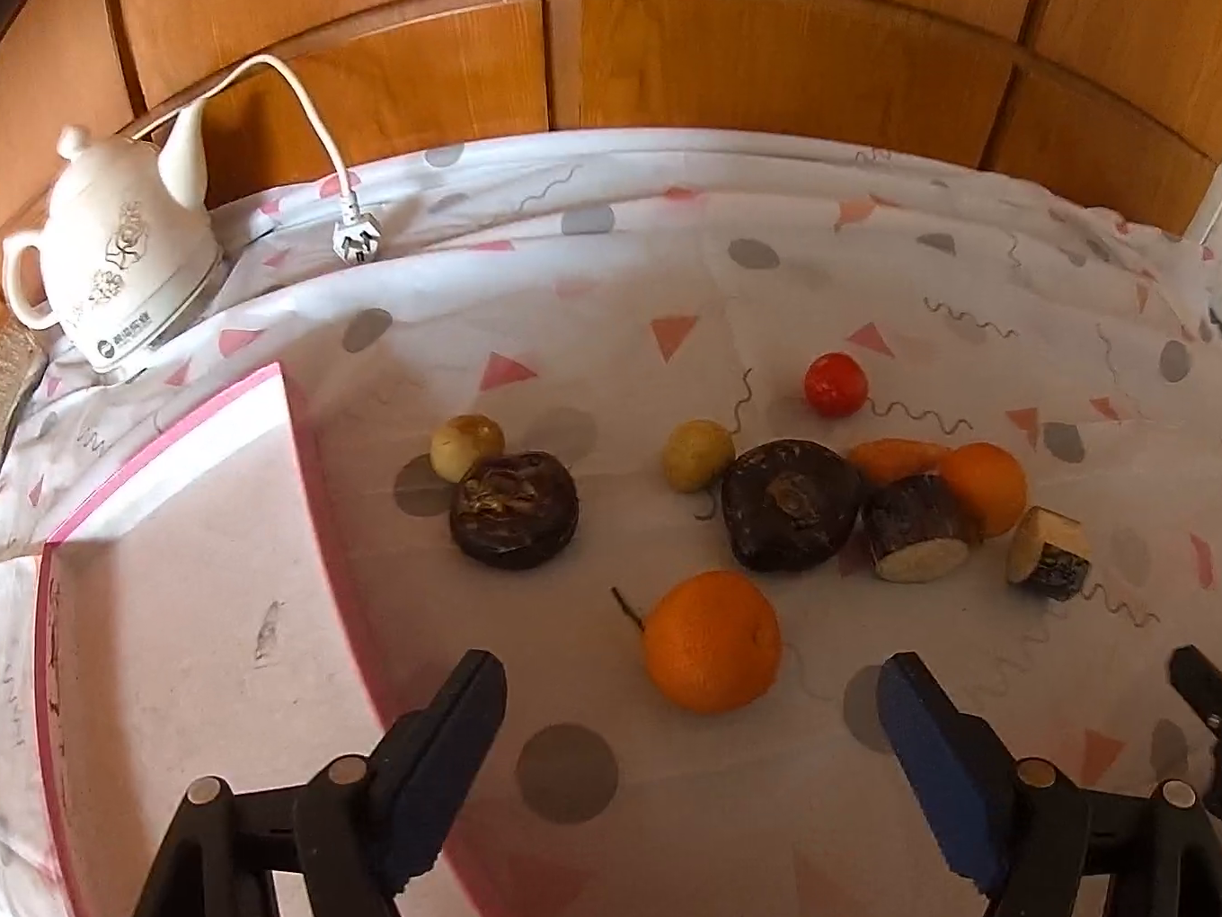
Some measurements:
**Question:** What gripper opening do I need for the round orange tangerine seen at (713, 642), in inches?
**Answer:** 1.6 in

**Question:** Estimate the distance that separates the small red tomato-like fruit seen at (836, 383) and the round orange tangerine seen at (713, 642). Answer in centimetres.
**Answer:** 13.3 cm

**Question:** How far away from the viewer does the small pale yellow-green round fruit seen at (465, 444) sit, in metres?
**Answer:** 0.185 m

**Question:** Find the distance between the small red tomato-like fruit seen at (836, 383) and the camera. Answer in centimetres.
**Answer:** 22.6 cm

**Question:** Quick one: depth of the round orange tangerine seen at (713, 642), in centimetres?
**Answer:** 14.3 cm

